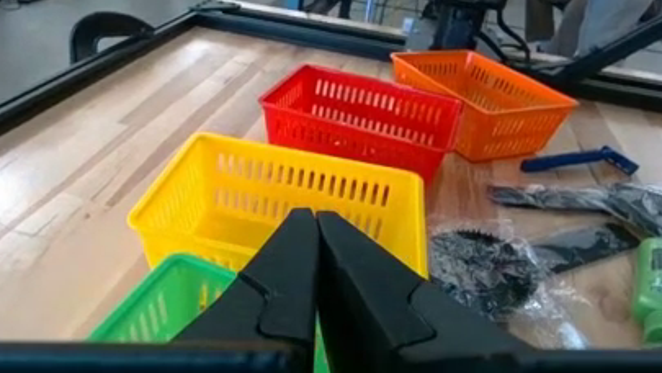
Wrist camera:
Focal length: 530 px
Camera-to-point [87, 151] range (centimetres)? Reply in plain English.
Estimated at 42.7 centimetres.
Distance of point [54, 49] from the lens (centimetres)? Reply in plain English.
284.4 centimetres from the camera.
How much is the distance from point [659, 323] to point [123, 25] (centimetres)? Reply in plain English.
They're about 59.4 centimetres apart.
